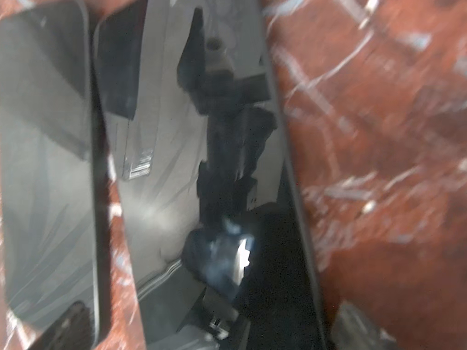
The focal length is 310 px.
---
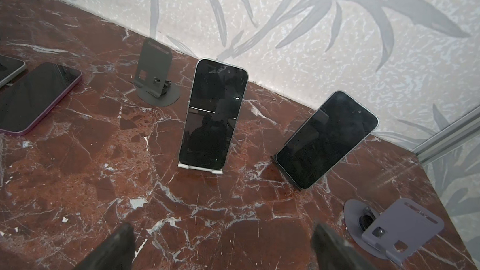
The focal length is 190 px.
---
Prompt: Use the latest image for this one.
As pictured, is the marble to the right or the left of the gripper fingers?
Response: left

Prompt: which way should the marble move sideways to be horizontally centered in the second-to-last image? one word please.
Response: left

